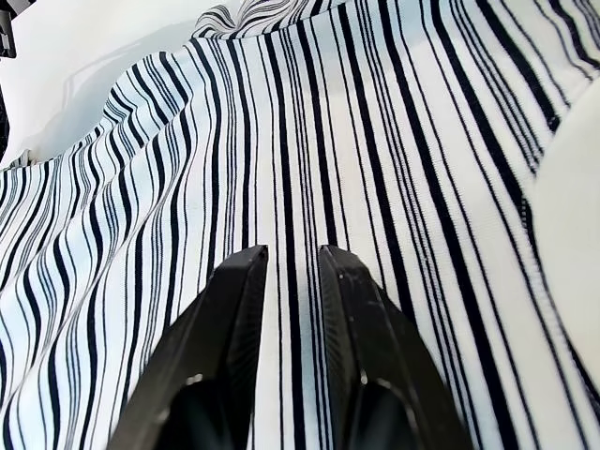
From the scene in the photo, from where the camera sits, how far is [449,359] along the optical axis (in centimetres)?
9.5

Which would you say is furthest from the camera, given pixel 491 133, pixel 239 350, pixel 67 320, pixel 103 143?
pixel 103 143

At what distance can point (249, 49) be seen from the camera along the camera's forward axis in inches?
7.97

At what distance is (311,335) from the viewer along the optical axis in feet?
0.387

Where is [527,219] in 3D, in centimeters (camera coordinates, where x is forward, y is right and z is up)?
(10.6, 8.3, 0.8)

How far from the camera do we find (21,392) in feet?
0.521

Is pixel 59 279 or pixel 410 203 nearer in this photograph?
pixel 410 203

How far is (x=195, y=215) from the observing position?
0.171 m

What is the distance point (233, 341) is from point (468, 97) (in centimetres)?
14.8

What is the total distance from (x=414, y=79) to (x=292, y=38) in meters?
0.094

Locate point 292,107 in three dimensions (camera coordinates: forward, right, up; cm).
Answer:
(17.7, -0.6, 8.3)

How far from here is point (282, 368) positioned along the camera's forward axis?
11.7cm

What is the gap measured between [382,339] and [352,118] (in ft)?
0.436

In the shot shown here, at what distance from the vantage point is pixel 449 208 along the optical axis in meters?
0.117

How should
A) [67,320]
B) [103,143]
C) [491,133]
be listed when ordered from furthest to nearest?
[103,143] → [67,320] → [491,133]

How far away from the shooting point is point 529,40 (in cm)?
13.1

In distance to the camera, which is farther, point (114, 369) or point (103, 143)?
point (103, 143)

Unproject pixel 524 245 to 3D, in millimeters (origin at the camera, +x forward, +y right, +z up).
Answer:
(102, 80, -1)

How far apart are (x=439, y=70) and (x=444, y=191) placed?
7.1 centimetres

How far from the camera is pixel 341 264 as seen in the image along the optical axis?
0.078 m

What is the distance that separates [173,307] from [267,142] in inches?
4.29

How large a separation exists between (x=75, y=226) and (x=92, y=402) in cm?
12.5

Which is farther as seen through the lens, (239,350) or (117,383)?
(117,383)
